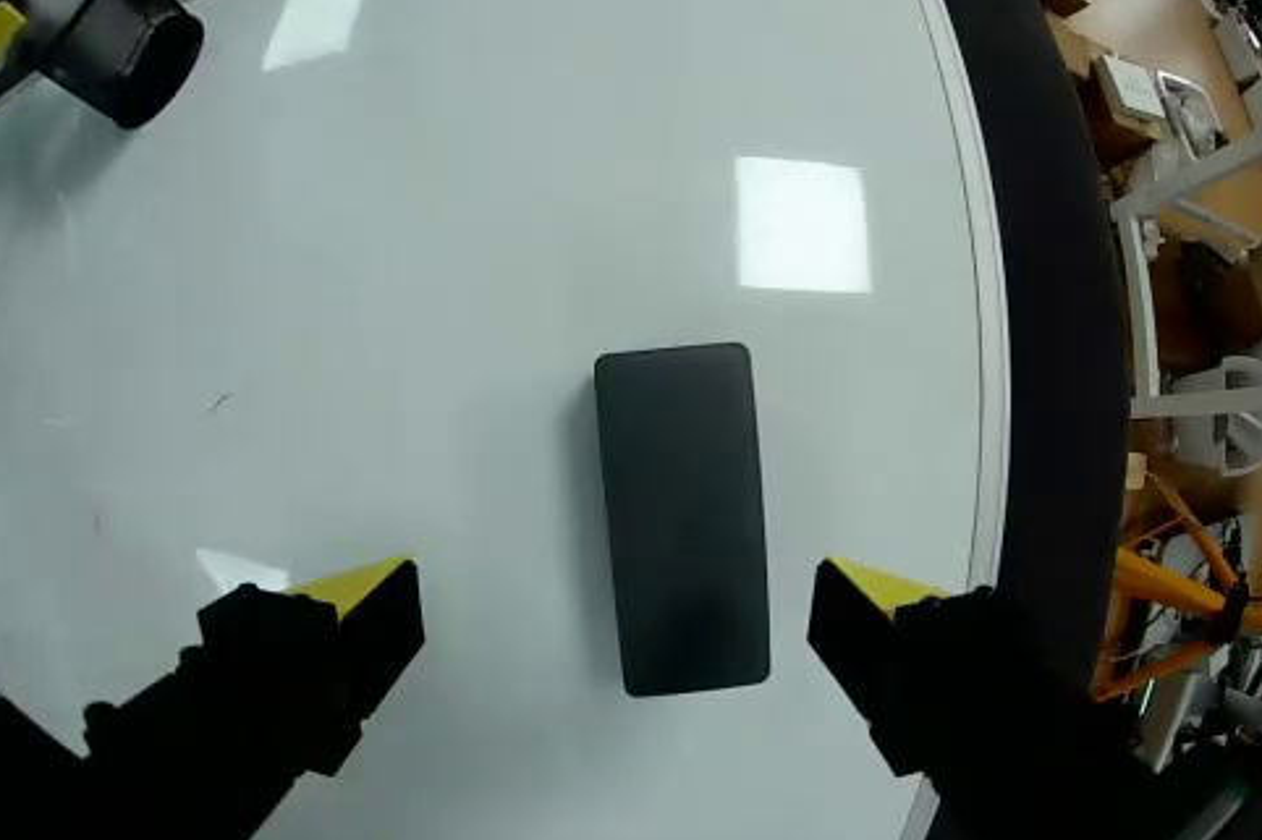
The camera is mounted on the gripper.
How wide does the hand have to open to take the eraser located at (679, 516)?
4.5 centimetres or so.
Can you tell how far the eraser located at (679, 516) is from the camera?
I'd say 15.2 centimetres.
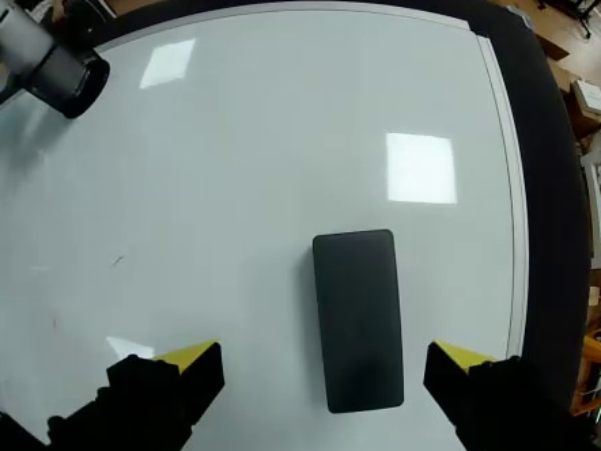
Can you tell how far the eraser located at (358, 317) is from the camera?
I'd say 15.2 centimetres.
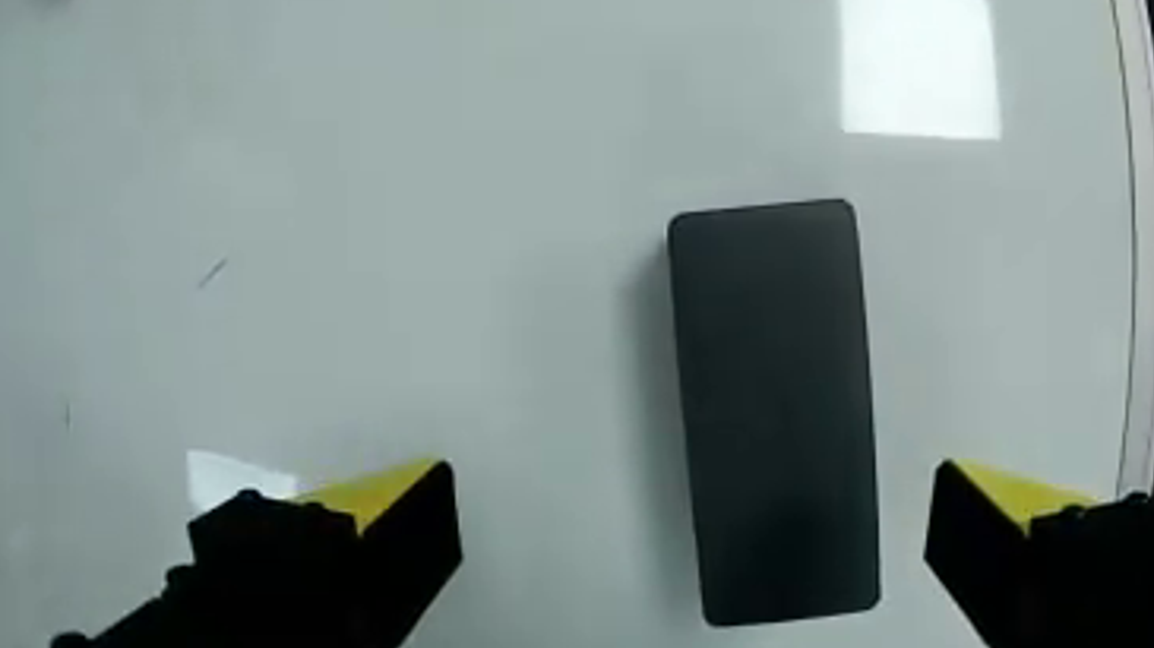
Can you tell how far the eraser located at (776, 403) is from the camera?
I'd say 15.3 centimetres.
